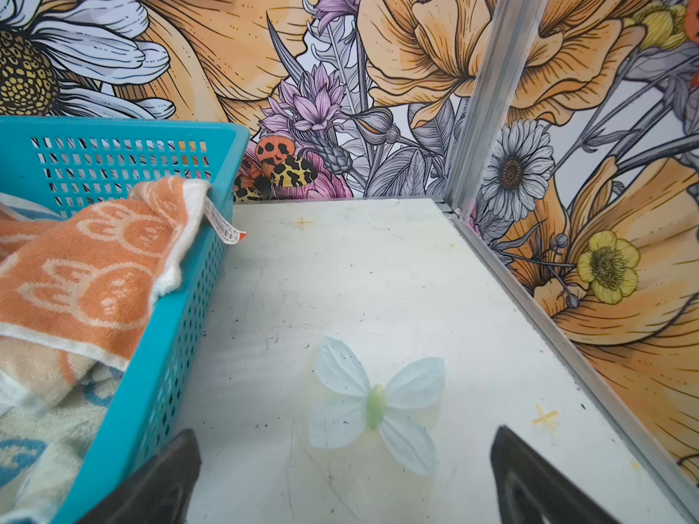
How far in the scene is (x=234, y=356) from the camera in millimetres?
228

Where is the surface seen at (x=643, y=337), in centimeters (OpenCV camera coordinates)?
(26.0, 6.3, 26.1)

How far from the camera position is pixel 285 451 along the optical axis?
18.0cm

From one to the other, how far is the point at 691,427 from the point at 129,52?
617mm

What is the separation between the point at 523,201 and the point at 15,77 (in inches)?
23.48

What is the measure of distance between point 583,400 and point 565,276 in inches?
5.92

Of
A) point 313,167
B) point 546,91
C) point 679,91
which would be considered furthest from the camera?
point 313,167

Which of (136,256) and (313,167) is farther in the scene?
(313,167)

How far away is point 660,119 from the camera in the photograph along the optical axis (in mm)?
249

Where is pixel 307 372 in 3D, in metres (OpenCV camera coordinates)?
(-0.033, 0.080, 0.223)

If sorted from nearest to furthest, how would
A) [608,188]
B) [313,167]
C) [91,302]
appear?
[91,302], [608,188], [313,167]

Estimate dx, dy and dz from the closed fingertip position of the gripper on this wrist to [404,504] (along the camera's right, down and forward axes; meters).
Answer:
(0.034, 0.077, 0.073)

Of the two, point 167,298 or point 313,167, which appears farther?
point 313,167

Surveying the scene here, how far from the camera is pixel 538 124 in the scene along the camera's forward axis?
0.362 m

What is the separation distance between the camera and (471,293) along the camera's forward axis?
0.996ft

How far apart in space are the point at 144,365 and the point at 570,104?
1.386ft

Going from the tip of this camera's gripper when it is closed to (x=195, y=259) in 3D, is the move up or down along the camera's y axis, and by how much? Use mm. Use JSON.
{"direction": "up", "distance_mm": 56}

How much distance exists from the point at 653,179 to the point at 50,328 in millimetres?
433

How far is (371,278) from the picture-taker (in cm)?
30.9

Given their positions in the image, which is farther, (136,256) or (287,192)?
(287,192)

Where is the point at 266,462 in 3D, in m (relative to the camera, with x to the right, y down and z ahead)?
(-0.051, 0.116, 0.175)

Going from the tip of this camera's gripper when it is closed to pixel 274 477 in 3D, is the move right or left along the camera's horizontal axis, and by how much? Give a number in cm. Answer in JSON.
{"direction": "left", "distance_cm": 4.3}

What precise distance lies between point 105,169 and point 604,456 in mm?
494

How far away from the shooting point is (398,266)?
1.073 ft

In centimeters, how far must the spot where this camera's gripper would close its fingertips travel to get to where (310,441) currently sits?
11.1

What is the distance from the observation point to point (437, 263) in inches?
13.22

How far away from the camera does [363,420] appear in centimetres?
19.8
